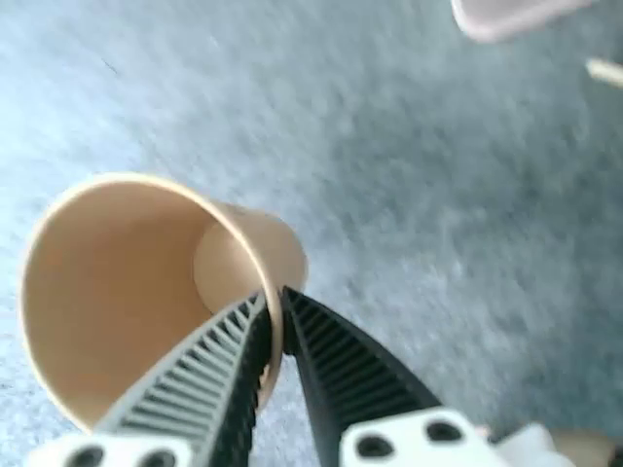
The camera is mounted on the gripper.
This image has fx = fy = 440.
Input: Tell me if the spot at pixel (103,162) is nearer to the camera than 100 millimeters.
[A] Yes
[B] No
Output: [B]
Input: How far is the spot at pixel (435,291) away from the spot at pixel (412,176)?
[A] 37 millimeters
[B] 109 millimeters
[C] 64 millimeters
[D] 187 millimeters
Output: [C]
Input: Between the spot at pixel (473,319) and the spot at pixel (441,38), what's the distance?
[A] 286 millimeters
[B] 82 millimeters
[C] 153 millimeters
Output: [C]
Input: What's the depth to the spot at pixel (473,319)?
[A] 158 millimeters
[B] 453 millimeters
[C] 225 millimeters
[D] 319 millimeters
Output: [C]
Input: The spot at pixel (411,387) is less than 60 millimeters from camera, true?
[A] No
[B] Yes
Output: [A]
